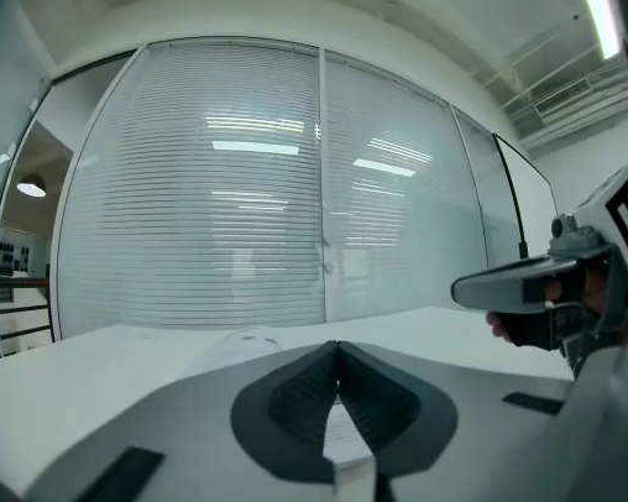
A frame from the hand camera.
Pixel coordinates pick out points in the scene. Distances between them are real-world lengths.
distance from the point at (299, 156) to the point at (270, 132) is roughly 6.0 inches
distance from the point at (479, 161) to the point at (250, 292) is roughly 67.0 inches
distance from the point at (172, 317) to the point at (380, 234) is roughly 31.1 inches
For the point at (270, 132) versus the point at (172, 317), closer to the camera is the point at (172, 317).
